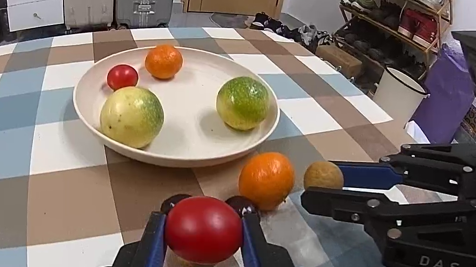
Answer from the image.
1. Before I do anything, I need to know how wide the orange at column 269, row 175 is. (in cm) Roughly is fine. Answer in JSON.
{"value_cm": 4}
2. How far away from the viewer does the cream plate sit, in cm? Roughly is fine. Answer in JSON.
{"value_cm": 28}
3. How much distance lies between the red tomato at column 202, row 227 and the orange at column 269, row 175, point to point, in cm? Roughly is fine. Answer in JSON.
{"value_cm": 10}
